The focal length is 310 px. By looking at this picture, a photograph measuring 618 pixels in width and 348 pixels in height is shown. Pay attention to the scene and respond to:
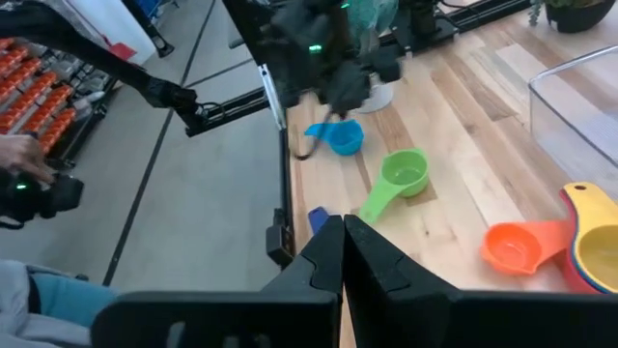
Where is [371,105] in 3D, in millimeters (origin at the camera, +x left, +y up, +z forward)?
(-123, 142, 644)

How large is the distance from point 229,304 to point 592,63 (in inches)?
28.05

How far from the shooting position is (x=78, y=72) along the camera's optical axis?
12.031ft

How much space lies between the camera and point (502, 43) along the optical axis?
637 mm

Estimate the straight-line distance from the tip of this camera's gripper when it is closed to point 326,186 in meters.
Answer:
0.46

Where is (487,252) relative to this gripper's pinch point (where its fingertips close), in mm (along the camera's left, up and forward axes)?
(-202, -76, 268)

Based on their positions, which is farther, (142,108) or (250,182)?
(142,108)

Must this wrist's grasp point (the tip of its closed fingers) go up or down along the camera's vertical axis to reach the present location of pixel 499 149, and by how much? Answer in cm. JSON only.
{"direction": "up", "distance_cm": 5.8}

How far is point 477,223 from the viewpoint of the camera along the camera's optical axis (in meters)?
0.42

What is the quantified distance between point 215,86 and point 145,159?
956 mm

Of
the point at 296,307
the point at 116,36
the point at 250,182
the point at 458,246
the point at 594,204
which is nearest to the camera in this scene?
the point at 296,307

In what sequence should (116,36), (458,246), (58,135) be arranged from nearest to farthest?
1. (458,246)
2. (58,135)
3. (116,36)

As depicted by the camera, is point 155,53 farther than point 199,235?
Yes

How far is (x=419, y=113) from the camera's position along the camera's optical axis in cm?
59.4

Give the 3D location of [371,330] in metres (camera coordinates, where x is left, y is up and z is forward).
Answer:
(-0.014, -0.036, 0.071)

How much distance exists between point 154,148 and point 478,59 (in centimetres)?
271.6

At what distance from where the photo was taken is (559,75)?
529mm

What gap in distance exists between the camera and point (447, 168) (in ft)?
1.62

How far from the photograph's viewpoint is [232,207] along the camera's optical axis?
1.90 metres

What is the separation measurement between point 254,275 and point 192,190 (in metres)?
0.91

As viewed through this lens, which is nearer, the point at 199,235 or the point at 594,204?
the point at 594,204

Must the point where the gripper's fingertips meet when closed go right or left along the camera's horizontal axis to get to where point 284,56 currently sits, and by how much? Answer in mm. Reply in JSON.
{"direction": "left", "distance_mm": 41}

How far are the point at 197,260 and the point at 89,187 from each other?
1709 millimetres

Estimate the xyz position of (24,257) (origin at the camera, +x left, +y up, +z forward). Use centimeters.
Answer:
(220.4, -63.5, 237.7)

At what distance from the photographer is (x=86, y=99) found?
356.5 cm

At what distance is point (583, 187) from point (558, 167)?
0.277ft

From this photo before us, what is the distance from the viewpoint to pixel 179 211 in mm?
2061
